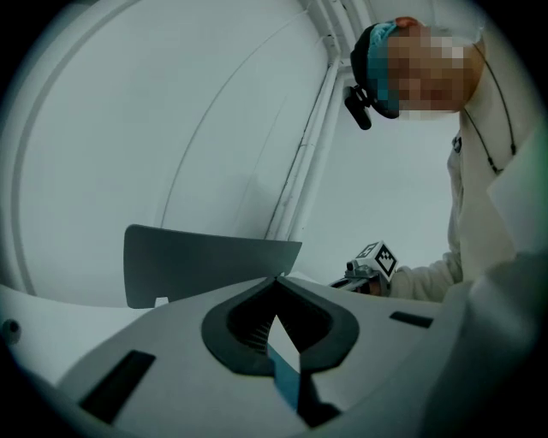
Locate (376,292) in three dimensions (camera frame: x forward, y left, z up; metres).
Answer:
(0.196, -0.202, -0.154)

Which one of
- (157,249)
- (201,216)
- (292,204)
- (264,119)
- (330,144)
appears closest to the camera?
(157,249)

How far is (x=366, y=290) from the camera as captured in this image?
0.203 m

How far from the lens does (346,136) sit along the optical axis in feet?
3.248

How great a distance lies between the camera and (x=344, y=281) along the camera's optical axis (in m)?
0.249

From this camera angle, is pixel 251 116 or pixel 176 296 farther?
pixel 251 116

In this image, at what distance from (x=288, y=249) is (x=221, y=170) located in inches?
20.08

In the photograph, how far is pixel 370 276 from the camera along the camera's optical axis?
0.202 m

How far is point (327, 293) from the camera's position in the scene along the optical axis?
0.069 m

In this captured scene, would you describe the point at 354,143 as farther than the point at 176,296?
Yes

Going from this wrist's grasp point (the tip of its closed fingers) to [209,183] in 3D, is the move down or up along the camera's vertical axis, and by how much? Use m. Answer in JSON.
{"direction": "up", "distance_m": 0.163}

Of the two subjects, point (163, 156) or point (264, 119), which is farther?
point (264, 119)

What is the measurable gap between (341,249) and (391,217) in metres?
0.434

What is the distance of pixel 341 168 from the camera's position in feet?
3.190

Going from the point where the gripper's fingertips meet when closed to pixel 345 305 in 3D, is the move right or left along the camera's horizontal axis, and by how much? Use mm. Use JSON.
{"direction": "right", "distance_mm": 27}

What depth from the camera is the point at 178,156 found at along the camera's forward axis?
0.978 feet

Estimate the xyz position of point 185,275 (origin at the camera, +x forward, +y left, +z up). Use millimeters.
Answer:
(291, 242, -160)

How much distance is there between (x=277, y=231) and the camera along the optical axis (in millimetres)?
674

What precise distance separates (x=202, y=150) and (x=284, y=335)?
26.39 inches

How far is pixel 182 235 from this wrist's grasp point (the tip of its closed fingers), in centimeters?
27.3

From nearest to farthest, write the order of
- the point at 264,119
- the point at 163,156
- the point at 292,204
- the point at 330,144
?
the point at 163,156 < the point at 264,119 < the point at 292,204 < the point at 330,144

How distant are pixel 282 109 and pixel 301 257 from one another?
995 millimetres

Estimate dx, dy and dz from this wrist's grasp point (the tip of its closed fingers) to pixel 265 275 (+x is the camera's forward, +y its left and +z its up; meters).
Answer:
(0.480, 0.056, -0.232)

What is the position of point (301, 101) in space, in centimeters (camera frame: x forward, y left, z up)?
(61.8, -16.1, 69.2)

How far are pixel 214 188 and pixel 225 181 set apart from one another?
0.163 ft

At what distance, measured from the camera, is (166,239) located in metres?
0.237

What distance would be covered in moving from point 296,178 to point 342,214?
492mm
